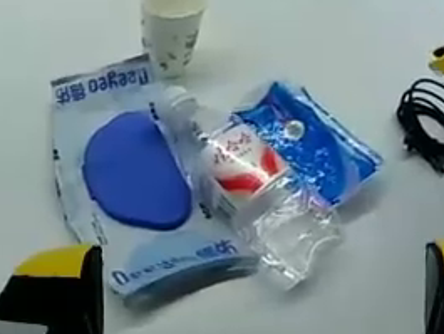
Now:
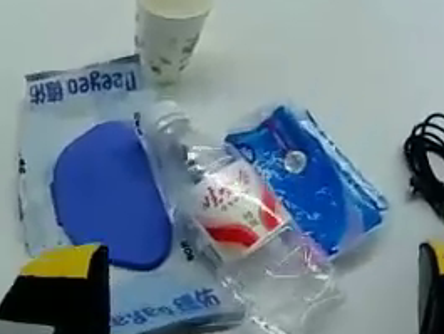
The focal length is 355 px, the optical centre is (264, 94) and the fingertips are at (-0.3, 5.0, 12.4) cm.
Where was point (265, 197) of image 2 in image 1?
[266, 154]
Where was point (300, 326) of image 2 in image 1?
[309, 263]
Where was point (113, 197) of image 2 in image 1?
[137, 170]
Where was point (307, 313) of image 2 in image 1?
[313, 249]
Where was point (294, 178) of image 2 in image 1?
[294, 145]
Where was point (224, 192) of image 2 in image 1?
[230, 149]
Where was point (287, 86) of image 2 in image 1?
[283, 69]
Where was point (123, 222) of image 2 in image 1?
[147, 190]
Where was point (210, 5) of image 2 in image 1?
[205, 4]
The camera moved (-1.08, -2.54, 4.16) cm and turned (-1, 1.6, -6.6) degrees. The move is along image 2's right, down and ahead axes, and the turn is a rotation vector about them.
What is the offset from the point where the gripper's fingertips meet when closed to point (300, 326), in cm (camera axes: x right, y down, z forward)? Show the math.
Same point in image 1: (309, 263)
Lens distortion: too large to triangulate
Estimated depth ≈ 18.3 cm
Right of the camera ≈ 2.2 cm
Down from the camera ≈ 14.2 cm
From the fingertips = (right, down, depth) - fingertips = (2.2, 14.2, 18.3) - (-0.3, 5.0, 12.4) = (2.5, 9.2, 5.9) cm
If I closed now, would that point be between the fingertips? no
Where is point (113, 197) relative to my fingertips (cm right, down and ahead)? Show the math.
Same point in image 1: (137, 170)
Lens distortion: too large to triangulate
Estimated depth ≈ 21.2 cm
Right of the camera ≈ -10.0 cm
Down from the camera ≈ 6.8 cm
From the fingertips = (right, down, depth) - fingertips = (-10.0, 6.8, 21.2) - (-0.3, 5.0, 12.4) = (-9.7, 1.8, 8.8) cm
If I closed now, would that point be between the fingertips? no
